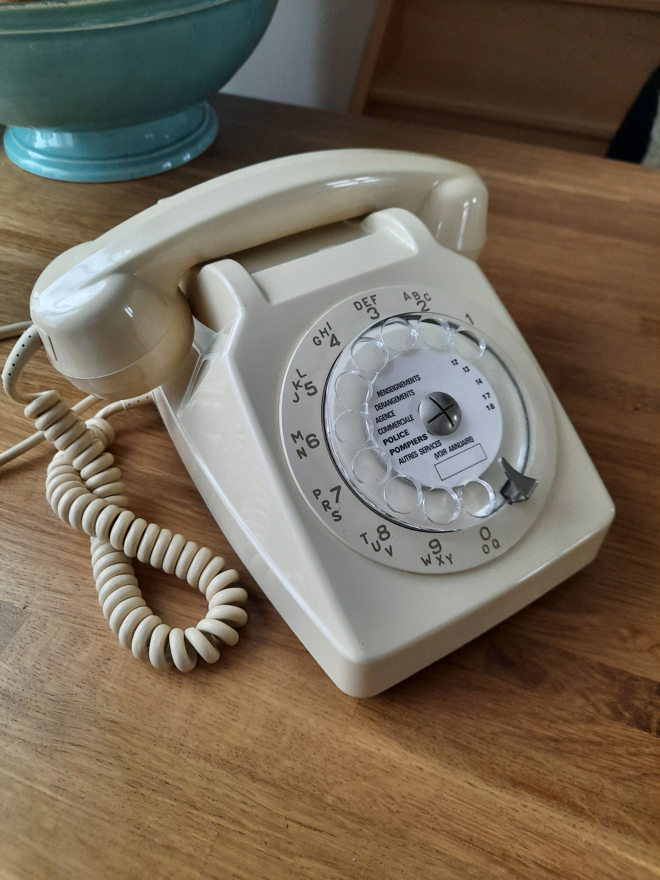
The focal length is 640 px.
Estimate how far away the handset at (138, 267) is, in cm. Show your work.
Edge pixels: (40, 339), (468, 169)
Real size ≈ 21.6 cm
Size in the image = √((468 − 40)² + (339 − 169)²) = 461 px
Depth = focal length × real size / size in the image = 640 × 21.6 / 461 = 30.0 cm
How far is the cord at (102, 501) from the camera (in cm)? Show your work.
Edge pixels: (30, 325), (196, 664)
Real size ≈ 15.3 cm
Size in the image = √((196 − 30)² + (664 − 325)²) = 377 px
Depth = focal length × real size / size in the image = 640 × 15.3 / 377 = 26.0 cm
